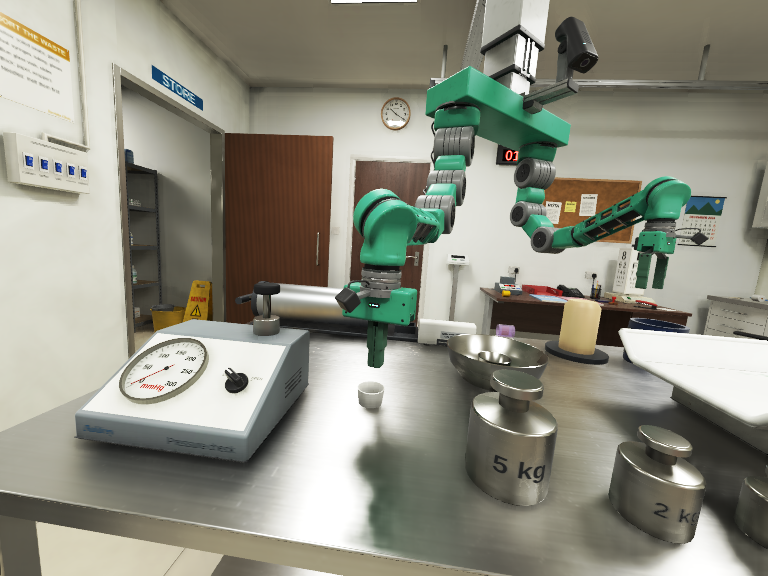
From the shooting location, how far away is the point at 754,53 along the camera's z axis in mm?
2216

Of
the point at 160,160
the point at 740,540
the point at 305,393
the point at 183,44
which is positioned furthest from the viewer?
the point at 160,160

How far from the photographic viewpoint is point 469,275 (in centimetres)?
320.4

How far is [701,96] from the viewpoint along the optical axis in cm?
276.4

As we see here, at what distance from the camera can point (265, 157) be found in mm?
2803

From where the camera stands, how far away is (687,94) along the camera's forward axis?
2774 millimetres

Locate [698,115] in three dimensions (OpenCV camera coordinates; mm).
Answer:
(2916, -1600, 2787)

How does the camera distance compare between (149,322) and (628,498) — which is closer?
(628,498)

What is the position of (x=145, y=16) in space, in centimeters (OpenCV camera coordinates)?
(-157.7, -179.6, 198.8)

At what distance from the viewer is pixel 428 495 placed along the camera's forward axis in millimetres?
324

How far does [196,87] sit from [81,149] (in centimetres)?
118.9

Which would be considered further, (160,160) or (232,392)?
(160,160)

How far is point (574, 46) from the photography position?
84.3 centimetres

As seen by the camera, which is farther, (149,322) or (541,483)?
(149,322)

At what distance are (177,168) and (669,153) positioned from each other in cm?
507.6

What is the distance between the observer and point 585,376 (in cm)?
67.9

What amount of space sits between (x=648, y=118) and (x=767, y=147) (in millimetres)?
1077

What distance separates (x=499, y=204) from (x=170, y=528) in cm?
330.1

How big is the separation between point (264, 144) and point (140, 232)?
2043 mm

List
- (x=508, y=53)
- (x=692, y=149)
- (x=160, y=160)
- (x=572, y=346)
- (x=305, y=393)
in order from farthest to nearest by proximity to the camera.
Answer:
(x=160, y=160), (x=692, y=149), (x=508, y=53), (x=572, y=346), (x=305, y=393)

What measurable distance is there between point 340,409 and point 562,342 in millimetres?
658

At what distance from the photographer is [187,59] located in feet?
7.731

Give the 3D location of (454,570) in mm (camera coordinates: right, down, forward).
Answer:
(60, 239, 255)
